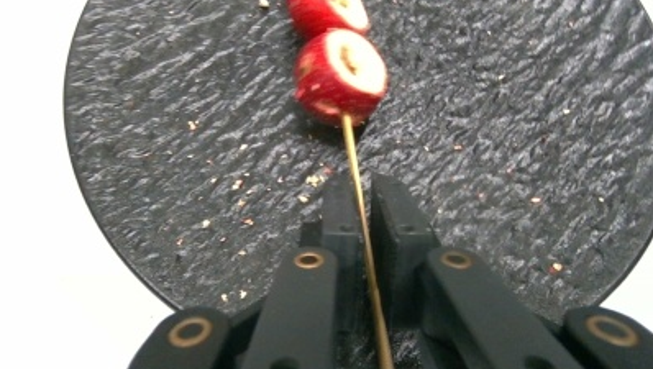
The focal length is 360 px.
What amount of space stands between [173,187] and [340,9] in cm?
8.6

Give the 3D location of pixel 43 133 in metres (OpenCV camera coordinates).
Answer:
(-0.108, -0.019, 0.134)

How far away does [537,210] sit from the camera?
115 mm

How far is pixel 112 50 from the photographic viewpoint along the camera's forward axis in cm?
12.3

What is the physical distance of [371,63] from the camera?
121 mm

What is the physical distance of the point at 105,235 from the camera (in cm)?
10.0

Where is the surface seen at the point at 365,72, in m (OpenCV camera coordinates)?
(0.013, -0.038, 0.120)

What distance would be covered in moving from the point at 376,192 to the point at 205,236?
5.3 centimetres

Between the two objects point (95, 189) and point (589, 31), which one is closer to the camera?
point (95, 189)

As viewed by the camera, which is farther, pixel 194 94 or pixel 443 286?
pixel 194 94

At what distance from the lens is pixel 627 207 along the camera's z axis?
0.111 m

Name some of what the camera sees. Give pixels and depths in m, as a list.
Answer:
- round black textured plate (509, 151): 0.125 m
- thin wooden skewer (355, 176): 0.109 m

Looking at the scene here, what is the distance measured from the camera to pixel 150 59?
12.6 centimetres

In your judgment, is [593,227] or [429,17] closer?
[593,227]

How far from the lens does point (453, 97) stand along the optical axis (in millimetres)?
133

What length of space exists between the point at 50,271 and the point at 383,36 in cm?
14.7

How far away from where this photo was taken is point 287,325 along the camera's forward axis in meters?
0.054

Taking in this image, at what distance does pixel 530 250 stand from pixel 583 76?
72mm
